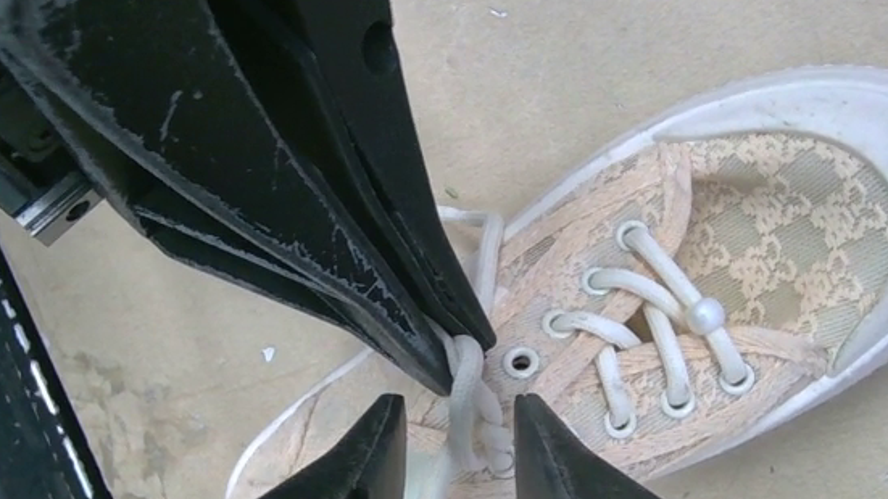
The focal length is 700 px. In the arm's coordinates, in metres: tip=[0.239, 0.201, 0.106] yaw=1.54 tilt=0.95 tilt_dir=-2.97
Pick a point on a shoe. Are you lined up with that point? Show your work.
Shoe: at (763, 242)
Where the gripper would land if lowered straight down: (540, 385)
Error right in the picture: about 0.068 m
Error up in the picture: about 0.042 m
Picture right, in the arm's axes = (cos(yaw), sin(yaw)) = (cos(1.54), sin(1.54)) = (0.031, 1.000)
Picture up, in the arm's axes = (-sin(yaw), cos(yaw)) = (-1.000, 0.031)
Move = error right * picture right + error up * picture up = 0.068 * (0.031, 1.000) + 0.042 * (-1.000, 0.031) = (-0.040, 0.069) m
Target = tip + move = (0.239, 0.201) + (-0.040, 0.069) = (0.199, 0.270) m
Distance to move = sqrt((-0.040)^2 + 0.069^2) = 0.080 m
Lined up (within 0.02 m)? 0.080 >= 0.02, so no
